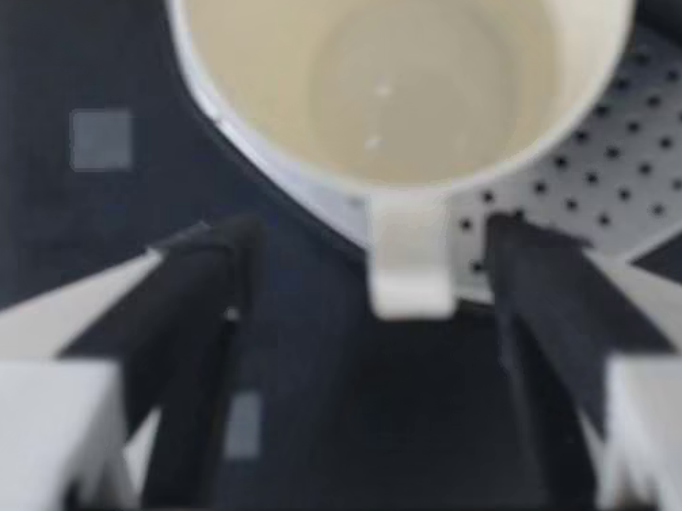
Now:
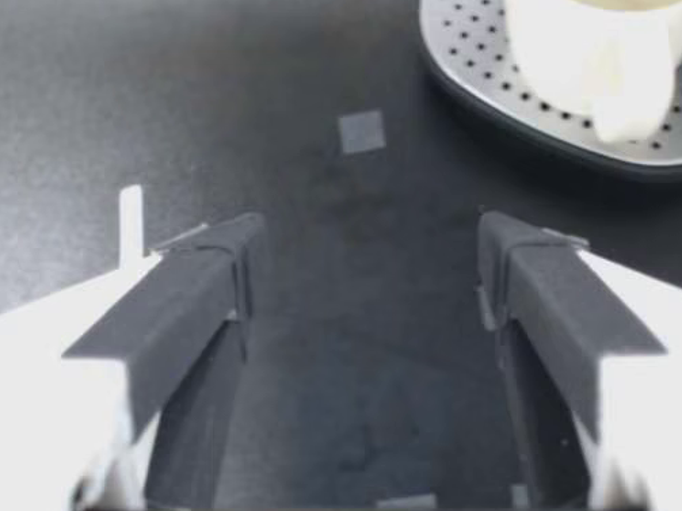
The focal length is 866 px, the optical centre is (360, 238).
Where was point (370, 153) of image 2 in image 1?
[108, 174]
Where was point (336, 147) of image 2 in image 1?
[64, 155]
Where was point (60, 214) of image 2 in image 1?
out of view
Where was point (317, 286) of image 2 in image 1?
hidden
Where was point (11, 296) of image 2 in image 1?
out of view
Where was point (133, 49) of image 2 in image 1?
out of view
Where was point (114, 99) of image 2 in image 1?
out of view
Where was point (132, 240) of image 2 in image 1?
out of view
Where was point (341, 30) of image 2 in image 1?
out of view
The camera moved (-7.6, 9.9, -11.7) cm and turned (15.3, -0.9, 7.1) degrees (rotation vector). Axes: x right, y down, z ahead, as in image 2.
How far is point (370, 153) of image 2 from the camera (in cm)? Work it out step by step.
Same point in image 1: (108, 174)
Lens distortion: small
With the camera's turn undone = (108, 174) rotated by (-15.3, 0.9, -7.1) degrees = (126, 438)
Parallax in y = 438 - 153 = 285 px
Pixels from centre = 438 - 238 = 200 px
Depth = (focal length * move down - pixels from centre * move ahead) / parallax = (866 * 9.9 - 200 * (-11.7)) / 285 = (8573.4 - (-2340)) / 285 = 10913.4 / 285 = 38.3 cm
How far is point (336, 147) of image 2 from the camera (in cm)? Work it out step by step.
Same point in image 1: (64, 155)
Lens distortion: small
With the camera's turn undone = (64, 155) rotated by (-15.3, 0.9, -7.1) degrees = (81, 424)
Parallax in y = 424 - 147 = 277 px
Pixels from centre = 424 - 238 = 186 px
Depth = (focal length * move down - pixels from centre * move ahead) / parallax = (866 * 9.9 - 186 * (-11.7)) / 277 = (8573.4 - (-2176.2)) / 277 = 10749.6 / 277 = 38.8 cm
